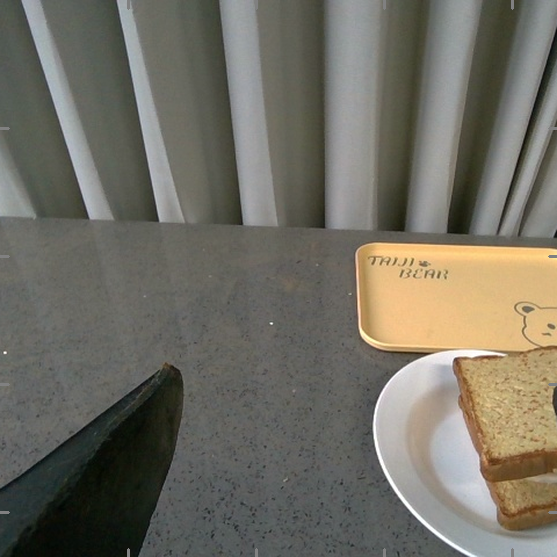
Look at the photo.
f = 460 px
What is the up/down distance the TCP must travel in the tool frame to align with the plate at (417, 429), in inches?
down: 8.9
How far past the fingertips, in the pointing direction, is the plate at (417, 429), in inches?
7.6
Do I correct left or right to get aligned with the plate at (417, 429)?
right
